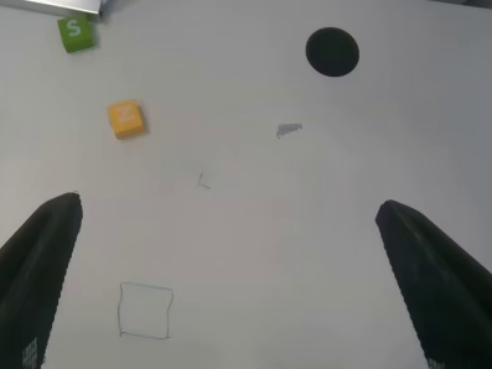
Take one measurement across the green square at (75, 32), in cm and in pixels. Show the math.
Real size ≈ 3.2 cm
Opposite edges: (61, 36), (92, 28)
Size in the image = √((92 - 61)² + (36 - 28)²) = 32 px
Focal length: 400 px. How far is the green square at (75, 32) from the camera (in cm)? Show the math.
Depth = focal length · real size / size in the image = 400 · 3.2 / 32 = 40.0 cm
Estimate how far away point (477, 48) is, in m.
0.442
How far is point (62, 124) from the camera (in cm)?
40.7
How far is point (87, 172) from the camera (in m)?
0.400
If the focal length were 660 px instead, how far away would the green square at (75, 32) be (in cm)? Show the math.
Depth = focal length · real size / size in the image = 660 · 3.2 / 32 = 66.0 cm
